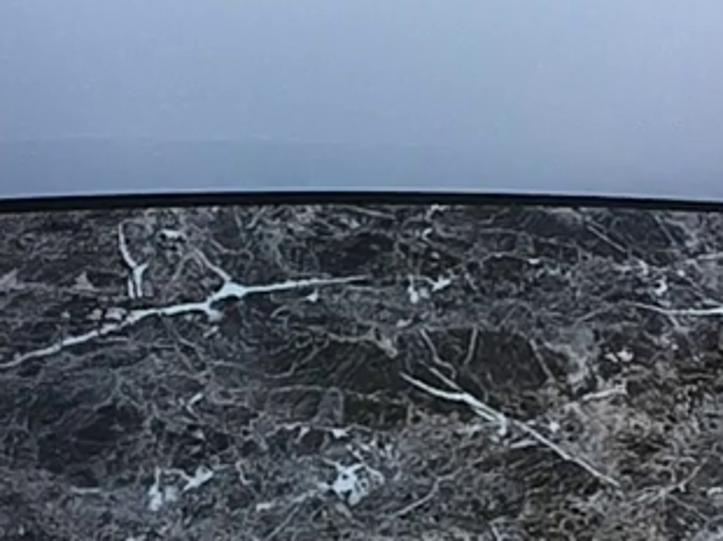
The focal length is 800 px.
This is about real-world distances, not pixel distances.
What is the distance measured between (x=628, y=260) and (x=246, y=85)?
14.57 inches

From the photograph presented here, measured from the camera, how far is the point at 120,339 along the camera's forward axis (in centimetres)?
50.5

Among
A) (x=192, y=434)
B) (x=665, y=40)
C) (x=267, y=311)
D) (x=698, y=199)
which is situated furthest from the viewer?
(x=698, y=199)

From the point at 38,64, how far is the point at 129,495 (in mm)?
294

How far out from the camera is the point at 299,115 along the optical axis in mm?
612

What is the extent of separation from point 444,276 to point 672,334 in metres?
0.208

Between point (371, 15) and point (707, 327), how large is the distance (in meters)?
0.394

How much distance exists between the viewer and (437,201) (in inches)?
26.84

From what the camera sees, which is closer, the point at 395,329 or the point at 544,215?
the point at 395,329

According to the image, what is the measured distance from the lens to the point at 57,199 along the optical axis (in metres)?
0.589

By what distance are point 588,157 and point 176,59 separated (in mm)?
398

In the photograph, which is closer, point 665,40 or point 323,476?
point 323,476

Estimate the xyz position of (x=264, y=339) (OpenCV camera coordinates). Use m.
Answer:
(-0.065, 0.046, 0.535)

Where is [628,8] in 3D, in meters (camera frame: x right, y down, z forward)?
(0.215, -0.219, 0.609)

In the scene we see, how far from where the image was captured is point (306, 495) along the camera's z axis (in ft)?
1.520

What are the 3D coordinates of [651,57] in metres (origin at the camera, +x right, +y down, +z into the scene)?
(0.251, -0.191, 0.655)

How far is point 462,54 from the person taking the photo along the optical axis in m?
0.608

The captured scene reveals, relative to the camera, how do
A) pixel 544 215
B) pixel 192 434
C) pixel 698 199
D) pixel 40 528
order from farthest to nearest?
pixel 698 199 → pixel 544 215 → pixel 192 434 → pixel 40 528

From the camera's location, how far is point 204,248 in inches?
22.76

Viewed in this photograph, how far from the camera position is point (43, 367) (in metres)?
0.476

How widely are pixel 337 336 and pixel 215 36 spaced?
227mm

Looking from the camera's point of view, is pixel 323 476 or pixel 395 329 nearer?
pixel 323 476

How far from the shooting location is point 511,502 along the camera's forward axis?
0.493 metres
